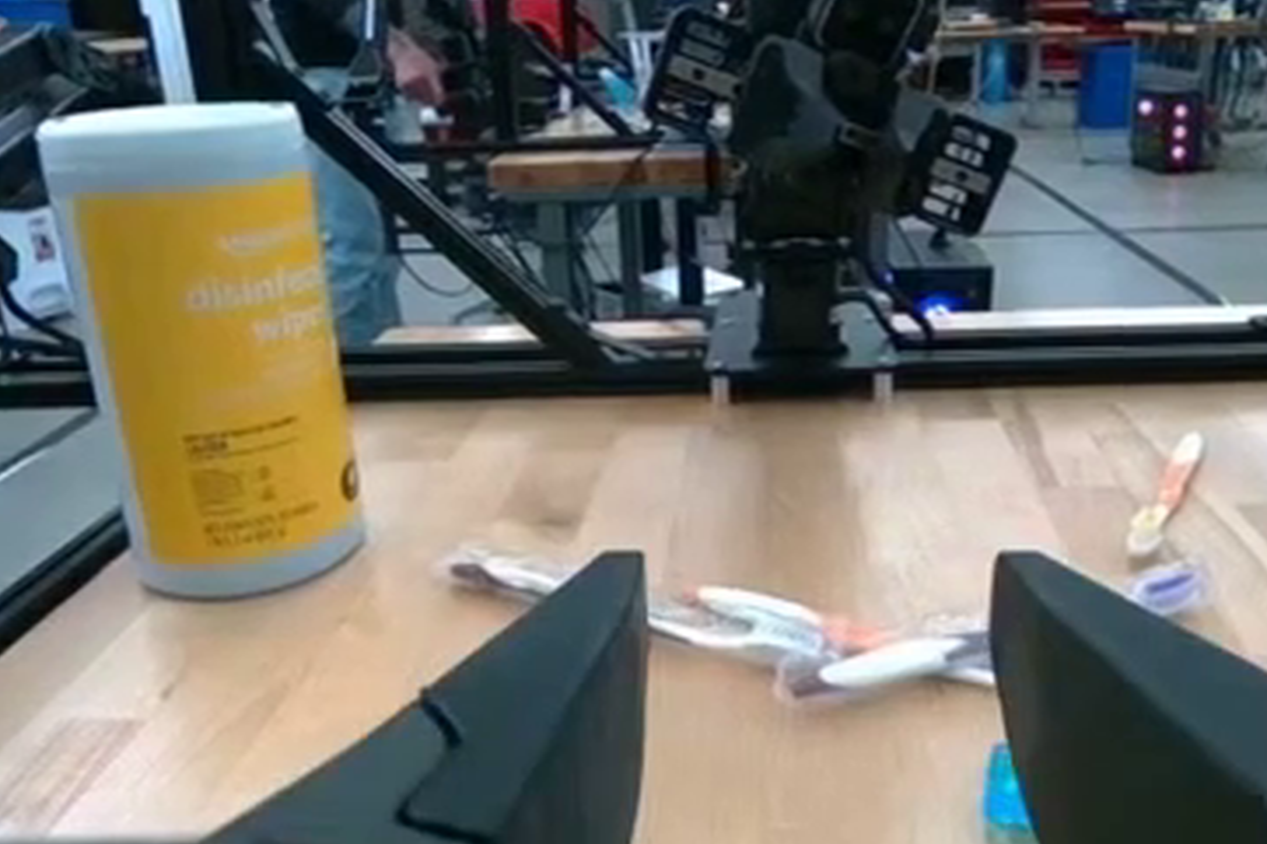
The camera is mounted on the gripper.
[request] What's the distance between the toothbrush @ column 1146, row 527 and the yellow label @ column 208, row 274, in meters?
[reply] ~0.440 m
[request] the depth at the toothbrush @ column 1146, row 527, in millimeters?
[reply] It's roughly 548 mm from the lens.
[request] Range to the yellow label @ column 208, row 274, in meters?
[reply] It's about 0.472 m away.
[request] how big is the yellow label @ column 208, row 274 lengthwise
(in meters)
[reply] 0.164 m, roughly.
